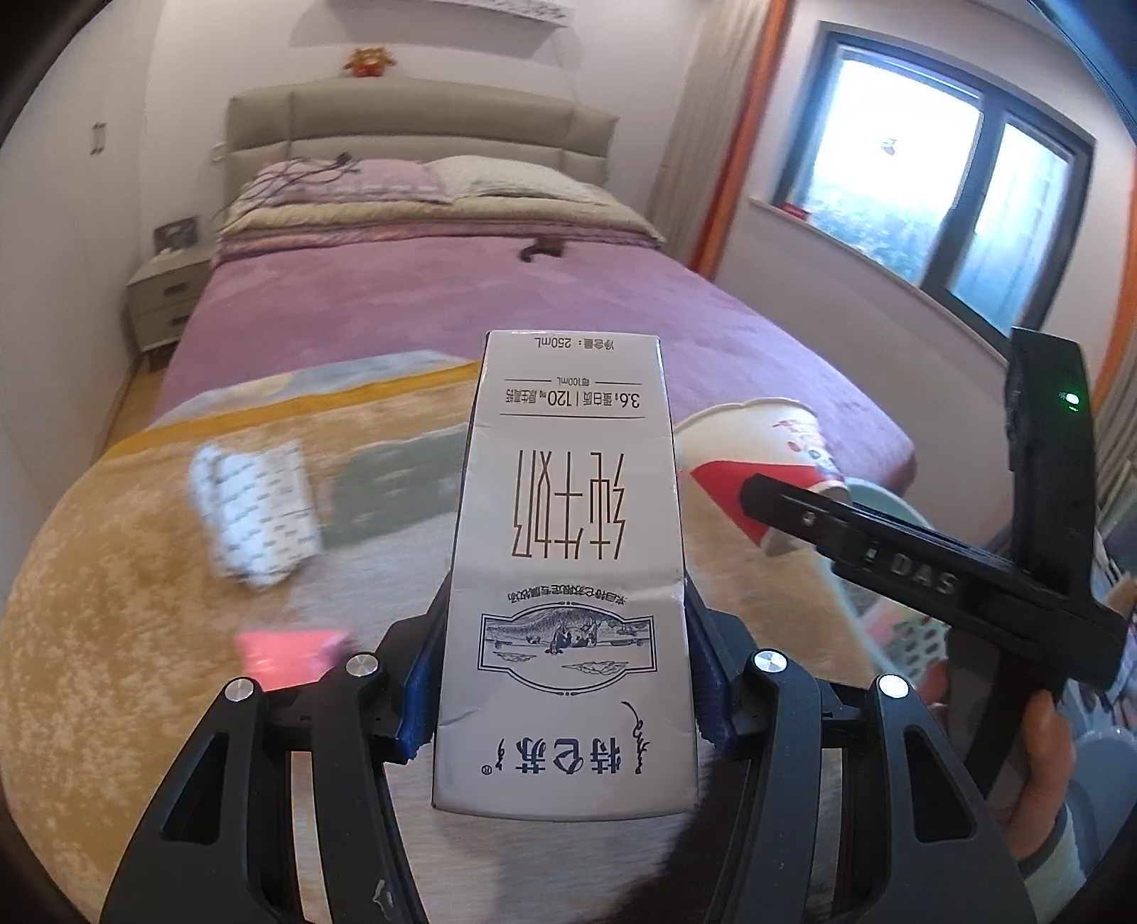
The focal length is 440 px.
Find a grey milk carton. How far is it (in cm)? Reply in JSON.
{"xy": [570, 532], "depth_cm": 10.0}
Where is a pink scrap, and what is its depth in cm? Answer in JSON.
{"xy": [291, 649], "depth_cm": 13.8}
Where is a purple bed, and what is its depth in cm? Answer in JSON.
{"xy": [425, 311], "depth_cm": 81.5}
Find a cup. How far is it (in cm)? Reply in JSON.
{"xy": [766, 456], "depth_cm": 18.1}
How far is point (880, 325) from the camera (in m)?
1.46
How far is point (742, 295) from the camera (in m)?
2.04
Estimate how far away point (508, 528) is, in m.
0.10
